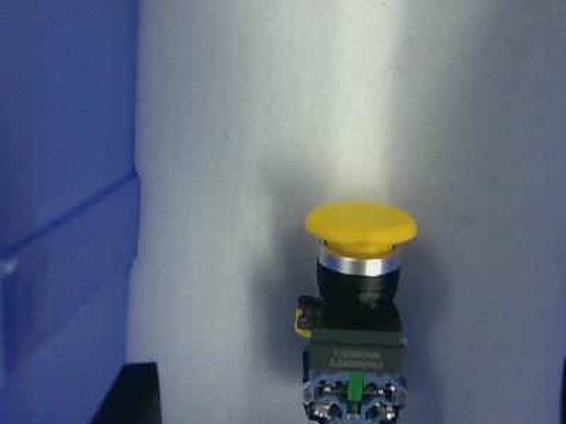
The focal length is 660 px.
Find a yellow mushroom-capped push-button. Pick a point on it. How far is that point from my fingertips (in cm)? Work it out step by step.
Where the fingertips would meet: pixel (358, 380), depth: about 16.0 cm
Yellow mushroom-capped push-button: pixel (354, 229), depth: about 22.5 cm
Ahead = object depth - fingertip depth = 22.5 - 16.0 = 6.5 cm
Right of the fingertips: about 0.3 cm
Down from the fingertips: about -2.7 cm
Distance = sqrt(ahead^2 + right^2 + down^2) = sqrt(6.5^2 + 0.3^2 + (-2.7)^2) = 7.0 cm
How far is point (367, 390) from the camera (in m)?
0.226
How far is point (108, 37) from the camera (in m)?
0.215
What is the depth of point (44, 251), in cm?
16.9
